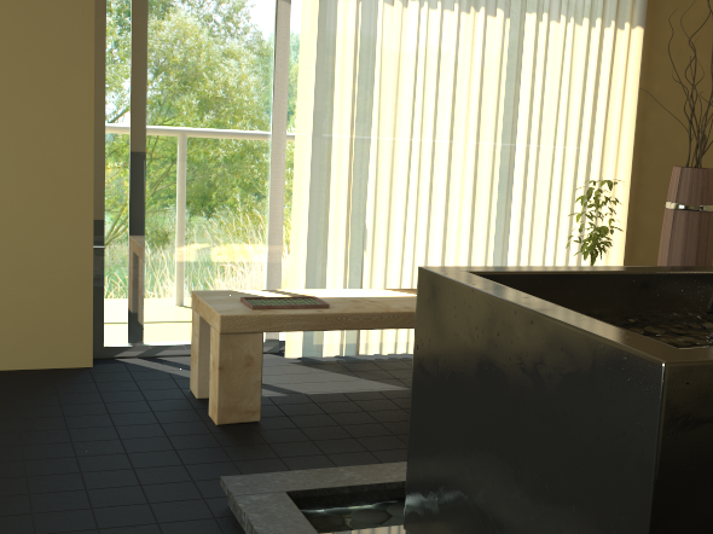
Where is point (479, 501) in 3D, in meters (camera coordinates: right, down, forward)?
(0.28, 0.53, 2.39)

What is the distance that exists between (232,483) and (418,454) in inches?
23.7

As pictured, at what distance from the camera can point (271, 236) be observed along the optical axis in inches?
195

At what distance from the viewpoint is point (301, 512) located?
2.82 meters

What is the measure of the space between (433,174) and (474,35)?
26.1 inches

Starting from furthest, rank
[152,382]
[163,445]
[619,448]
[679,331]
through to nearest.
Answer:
[152,382] → [163,445] → [679,331] → [619,448]

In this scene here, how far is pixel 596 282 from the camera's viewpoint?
280 centimetres

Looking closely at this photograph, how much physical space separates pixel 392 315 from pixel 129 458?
3.61 feet

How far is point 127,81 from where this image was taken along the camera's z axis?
15.3ft

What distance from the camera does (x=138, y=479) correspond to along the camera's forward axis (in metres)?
3.27

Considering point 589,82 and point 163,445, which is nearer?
point 163,445

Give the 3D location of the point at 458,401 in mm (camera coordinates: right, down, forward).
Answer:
(239, 315, 2490)

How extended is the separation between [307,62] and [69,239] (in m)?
1.25

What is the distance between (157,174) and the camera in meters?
4.76

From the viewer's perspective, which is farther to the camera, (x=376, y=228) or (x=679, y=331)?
(x=376, y=228)

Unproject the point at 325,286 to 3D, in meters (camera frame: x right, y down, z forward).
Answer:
(-0.14, 0.09, 4.86)

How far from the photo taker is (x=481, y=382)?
238 cm

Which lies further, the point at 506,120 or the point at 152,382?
the point at 506,120

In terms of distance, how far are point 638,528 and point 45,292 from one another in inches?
128

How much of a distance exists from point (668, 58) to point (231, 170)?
2266 mm

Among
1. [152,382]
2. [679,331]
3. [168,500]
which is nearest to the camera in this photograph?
[679,331]

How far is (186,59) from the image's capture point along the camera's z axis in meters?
4.73

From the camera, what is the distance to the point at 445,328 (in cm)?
256
